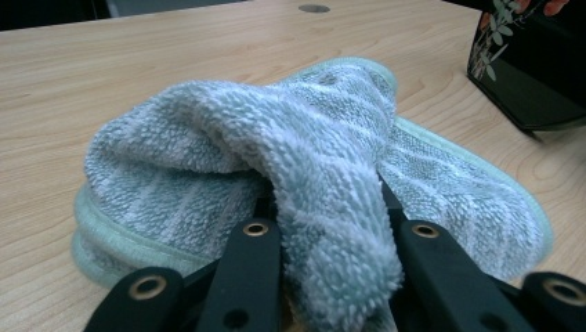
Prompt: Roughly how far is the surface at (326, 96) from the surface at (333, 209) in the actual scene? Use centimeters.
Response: 6.6 cm.

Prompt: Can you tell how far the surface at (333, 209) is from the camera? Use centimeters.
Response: 7.4 cm.

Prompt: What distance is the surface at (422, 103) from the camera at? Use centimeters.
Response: 25.3 cm.

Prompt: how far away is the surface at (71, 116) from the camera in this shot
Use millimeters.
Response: 215 mm.

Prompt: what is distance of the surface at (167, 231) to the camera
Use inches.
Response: 3.7 in.

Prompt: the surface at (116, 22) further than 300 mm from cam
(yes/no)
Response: Yes.

